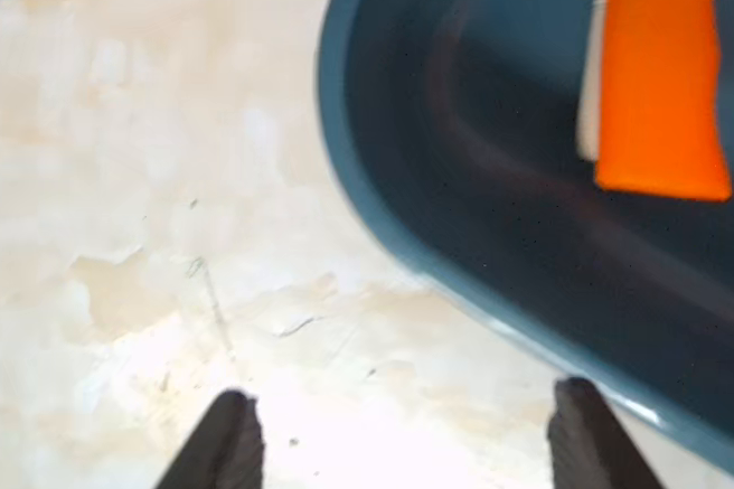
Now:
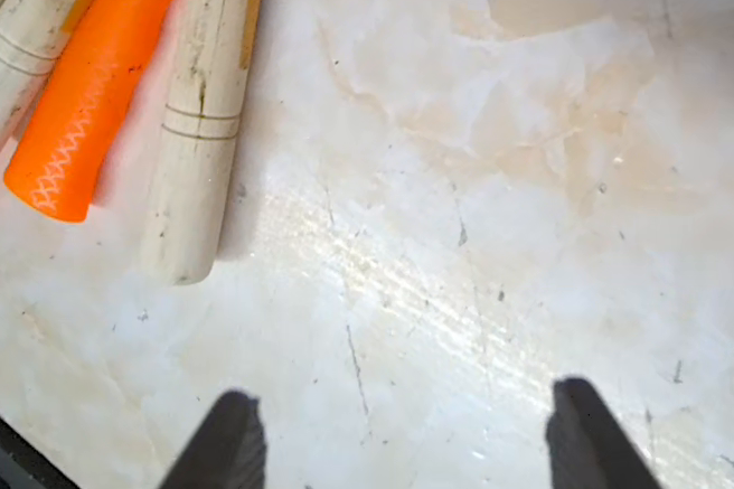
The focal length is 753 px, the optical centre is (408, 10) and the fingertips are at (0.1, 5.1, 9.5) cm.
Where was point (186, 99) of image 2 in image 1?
out of view
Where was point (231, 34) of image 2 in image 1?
out of view
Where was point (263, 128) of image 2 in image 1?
out of view
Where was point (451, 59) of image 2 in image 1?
[67, 365]
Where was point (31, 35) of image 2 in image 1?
out of view
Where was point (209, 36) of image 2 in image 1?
out of view
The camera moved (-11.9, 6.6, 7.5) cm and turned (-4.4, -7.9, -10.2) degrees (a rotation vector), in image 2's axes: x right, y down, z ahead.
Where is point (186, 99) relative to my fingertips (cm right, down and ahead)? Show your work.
Match in image 1: out of view, so can't triangulate
Depth by eye ~ 23.3 cm
Right of the camera ~ -6.9 cm
Down from the camera ~ 2.6 cm
From the fingertips = (right, down, depth) - fingertips = (-6.9, 2.6, 23.3) - (0.1, 5.1, 9.5) = (-7.0, -2.5, 13.8) cm
Between the fingers? no
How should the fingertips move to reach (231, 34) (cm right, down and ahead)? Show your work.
Match in image 1: out of view, so can't triangulate
Depth by eye ~ 23.5 cm
Right of the camera = (x - centre x) * depth / focal length = (231 - 408) * 23.5 / 753 = -5.5 cm
Down from the camera = (y - centre y) * depth / focal length = (34 - 10) * 23.5 / 753 = 0.7 cm
From the fingertips = (right, down, depth) - fingertips = (-5.5, 0.7, 23.5) - (0.1, 5.1, 9.5) = (-5.6, -4.4, 14.0) cm
Between the fingers? no
